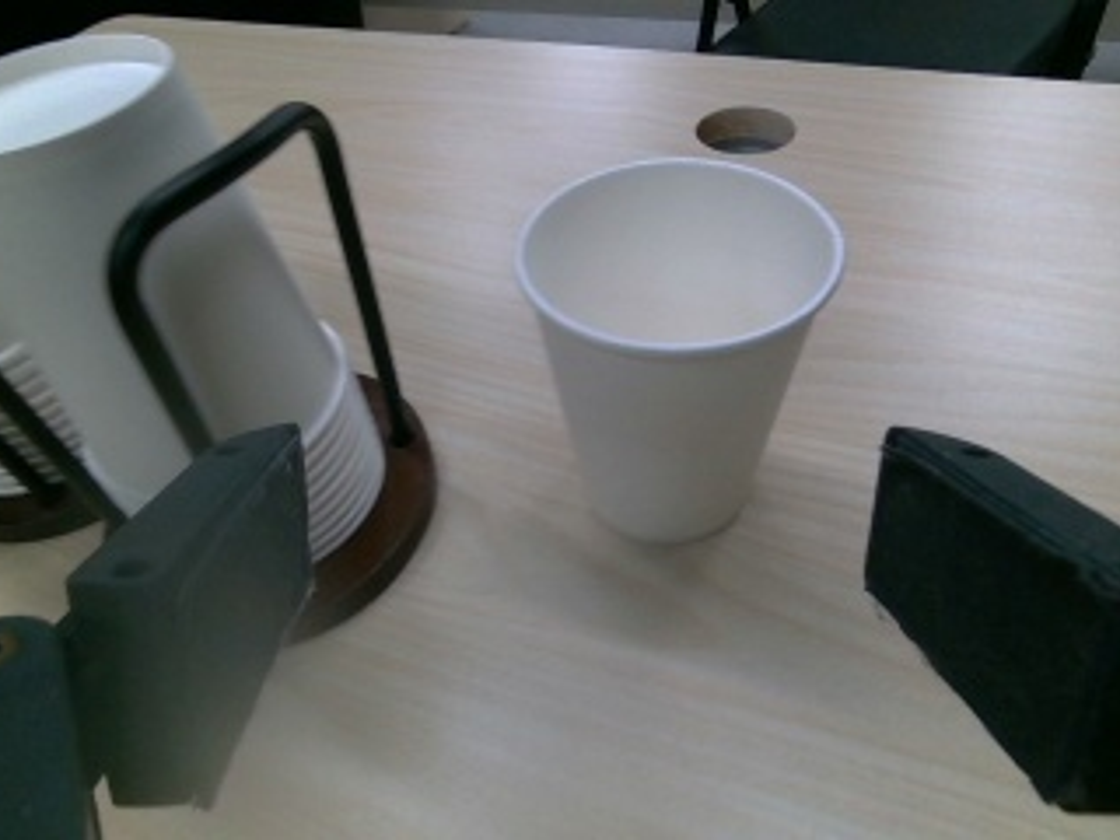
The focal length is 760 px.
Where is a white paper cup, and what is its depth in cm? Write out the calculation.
Position in the image: (684, 253)
Edges: (585, 486), (719, 163)
Size in the image = sqrt((719 - 585)^2 + (486 - 163)^2) = 350 px
Physical size ≈ 9.5 cm
Distance = focal length * physical size / size in the image = 760 * 9.5 / 350 = 20.6 cm
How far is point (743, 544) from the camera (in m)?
0.224
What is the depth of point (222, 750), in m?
0.073
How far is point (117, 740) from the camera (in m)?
0.065
